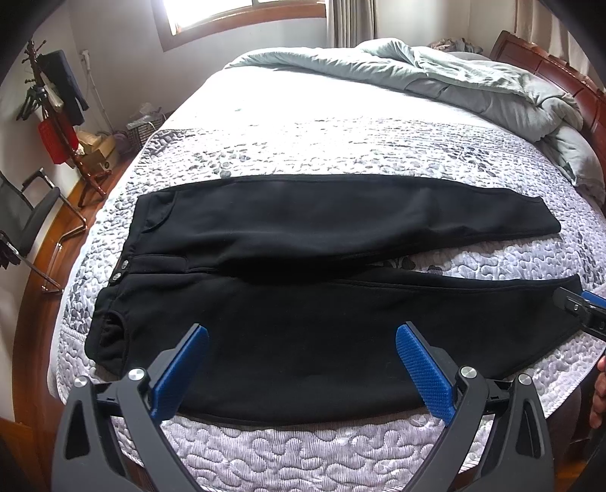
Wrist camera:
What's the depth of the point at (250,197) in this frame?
35.8cm

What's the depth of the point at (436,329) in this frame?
23.4cm

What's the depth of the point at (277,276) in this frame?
27.4cm

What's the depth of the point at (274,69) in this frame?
92.8cm

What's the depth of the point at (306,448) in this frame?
17.6cm

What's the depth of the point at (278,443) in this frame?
17.9cm

